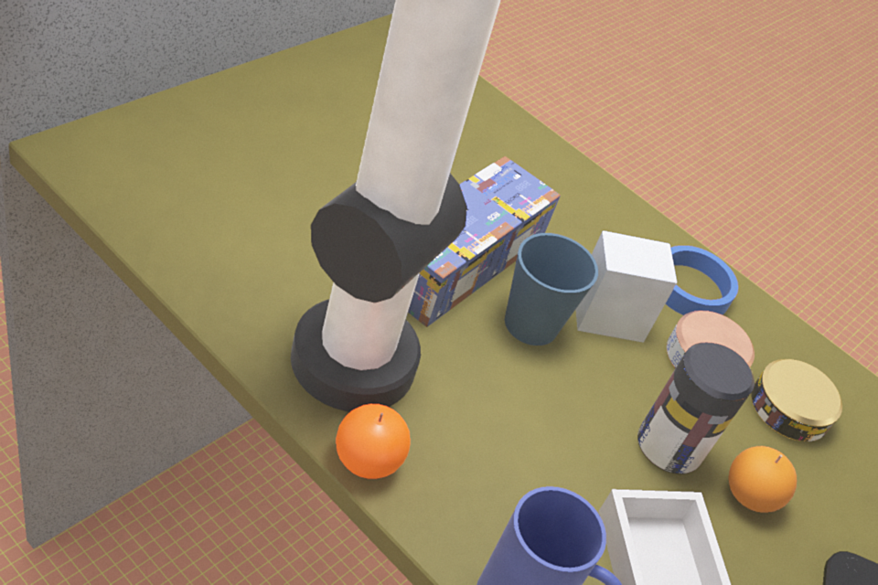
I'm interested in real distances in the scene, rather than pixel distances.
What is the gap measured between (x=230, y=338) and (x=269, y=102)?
37.1cm

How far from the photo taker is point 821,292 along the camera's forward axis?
2562 mm

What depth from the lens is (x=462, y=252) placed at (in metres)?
1.025

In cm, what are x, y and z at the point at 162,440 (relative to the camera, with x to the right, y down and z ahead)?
(-45.6, 24.4, 173.3)

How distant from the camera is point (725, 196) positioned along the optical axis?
9.013 ft

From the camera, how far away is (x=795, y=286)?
2553mm

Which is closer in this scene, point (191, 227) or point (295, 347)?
point (295, 347)

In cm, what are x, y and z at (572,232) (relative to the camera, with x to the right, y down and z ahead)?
(15.3, -6.8, 120.1)

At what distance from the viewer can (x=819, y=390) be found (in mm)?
1062

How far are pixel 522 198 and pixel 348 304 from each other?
289 mm

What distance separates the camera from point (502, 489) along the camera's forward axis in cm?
93.2

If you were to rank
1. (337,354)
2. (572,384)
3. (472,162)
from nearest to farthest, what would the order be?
(337,354), (572,384), (472,162)

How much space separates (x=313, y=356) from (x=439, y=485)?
0.161m

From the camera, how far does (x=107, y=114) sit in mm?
1156

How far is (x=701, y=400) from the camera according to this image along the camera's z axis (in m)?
0.914

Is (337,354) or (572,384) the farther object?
(572,384)

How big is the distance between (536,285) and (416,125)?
29.0 centimetres
